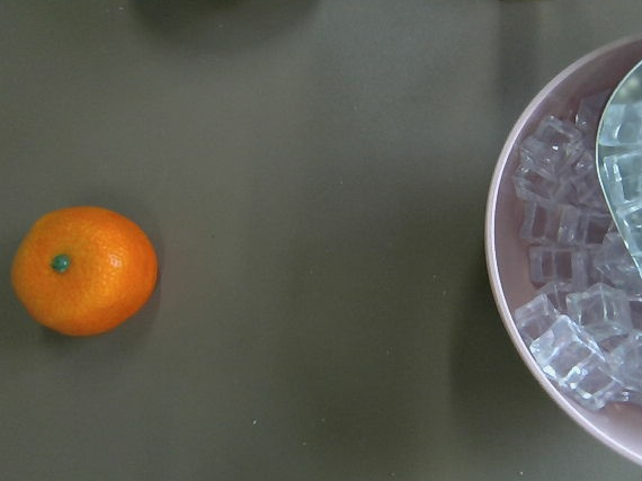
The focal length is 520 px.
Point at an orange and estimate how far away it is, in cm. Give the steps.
Location: (83, 273)
Edge pixels: (55, 329), (114, 211)
Apparent size = √((114 − 55)² + (329 − 211)²) = 132 px
True size ≈ 7.1 cm
Distance from the camera = focal length × true size / apparent size = 520 × 7.1 / 132 = 28.0 cm
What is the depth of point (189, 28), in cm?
36.3
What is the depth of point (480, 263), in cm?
32.2
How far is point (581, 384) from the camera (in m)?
0.246
